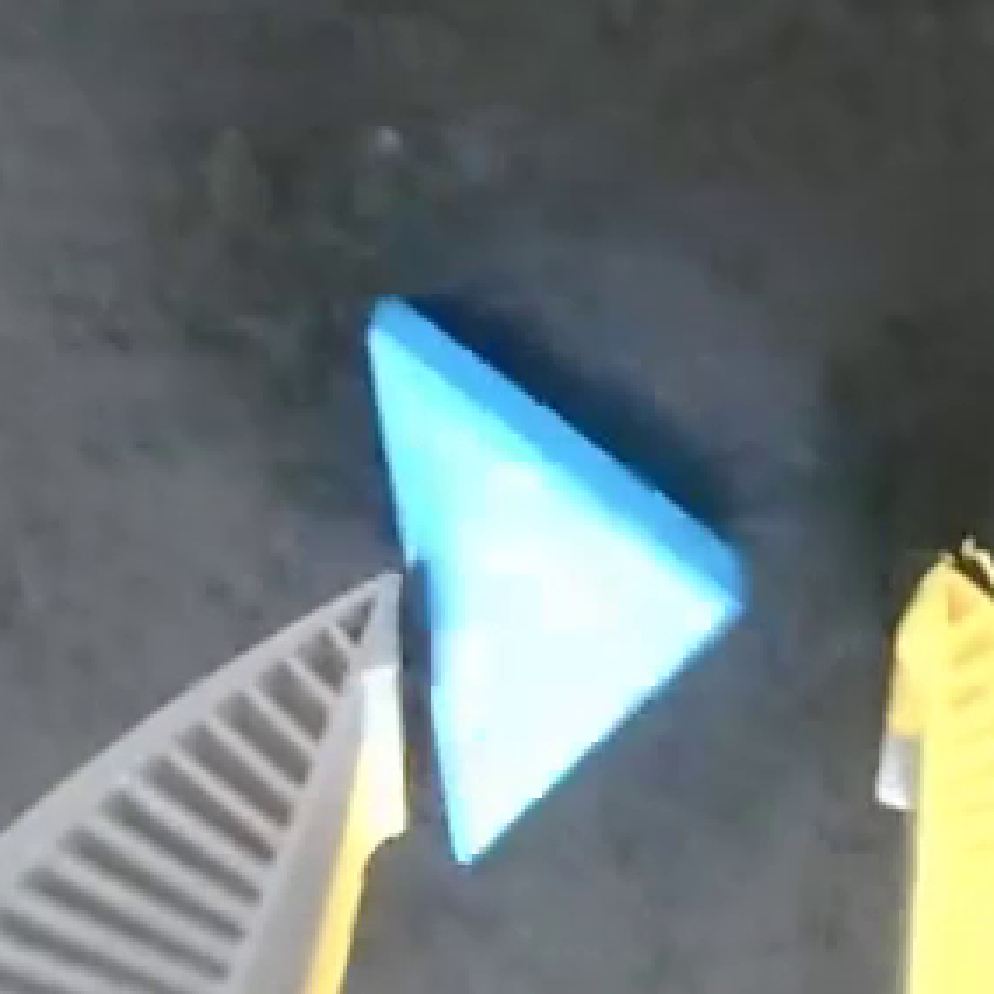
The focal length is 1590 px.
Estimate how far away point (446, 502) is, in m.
0.118
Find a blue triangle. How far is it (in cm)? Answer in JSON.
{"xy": [544, 575], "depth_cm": 11.8}
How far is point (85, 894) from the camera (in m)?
0.092
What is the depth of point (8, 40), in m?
0.109
